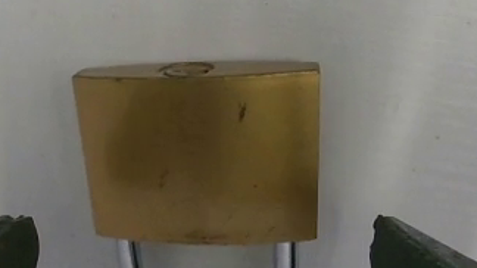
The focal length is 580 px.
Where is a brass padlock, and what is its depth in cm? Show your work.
Pixel: (203, 149)
Endpoints: (93, 211), (317, 211)
Span in the image = 317 − 93 = 224 px
True span ≈ 6.5 cm
Depth = focal length × true span ÷ span in the image = 580 × 6.5 ÷ 224 = 16.8 cm
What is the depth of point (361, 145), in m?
0.167
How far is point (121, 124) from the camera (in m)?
0.158
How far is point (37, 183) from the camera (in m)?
0.188
